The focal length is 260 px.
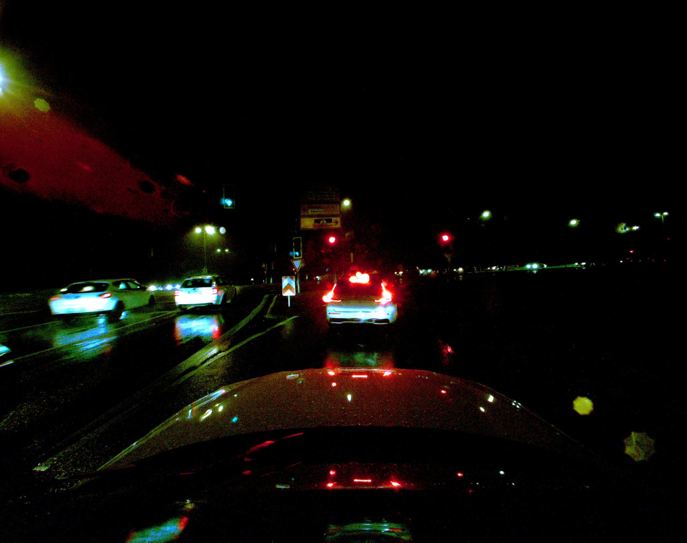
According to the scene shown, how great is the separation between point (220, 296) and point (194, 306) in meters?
1.05

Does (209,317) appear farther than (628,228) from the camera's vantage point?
No

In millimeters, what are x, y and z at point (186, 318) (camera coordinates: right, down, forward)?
(-6086, 1806, 9697)

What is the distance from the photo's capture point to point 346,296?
6.13 metres

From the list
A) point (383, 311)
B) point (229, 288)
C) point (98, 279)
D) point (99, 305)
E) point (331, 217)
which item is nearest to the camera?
point (383, 311)

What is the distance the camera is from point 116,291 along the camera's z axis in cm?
934

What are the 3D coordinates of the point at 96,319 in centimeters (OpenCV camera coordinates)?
(-678, 132, 692)

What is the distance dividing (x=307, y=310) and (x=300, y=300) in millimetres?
2560

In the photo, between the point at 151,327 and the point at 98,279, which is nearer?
the point at 151,327

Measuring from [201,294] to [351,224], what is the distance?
8942 millimetres

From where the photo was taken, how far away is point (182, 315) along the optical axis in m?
9.62

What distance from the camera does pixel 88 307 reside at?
836 centimetres

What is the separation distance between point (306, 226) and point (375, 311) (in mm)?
10563

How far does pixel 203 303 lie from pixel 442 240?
14.5 meters

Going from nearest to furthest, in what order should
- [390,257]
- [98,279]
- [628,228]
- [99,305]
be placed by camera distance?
[99,305] < [98,279] < [628,228] < [390,257]

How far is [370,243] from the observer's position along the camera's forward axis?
167 feet

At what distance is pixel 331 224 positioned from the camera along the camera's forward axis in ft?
51.2

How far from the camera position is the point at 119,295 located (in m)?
9.36

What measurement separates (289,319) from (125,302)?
6786 mm

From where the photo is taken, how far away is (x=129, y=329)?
281 inches

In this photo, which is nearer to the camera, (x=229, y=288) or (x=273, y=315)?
(x=273, y=315)

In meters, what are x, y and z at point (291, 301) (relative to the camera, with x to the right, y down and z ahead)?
(-2.66, 1.43, 11.99)

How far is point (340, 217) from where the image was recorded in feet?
51.5
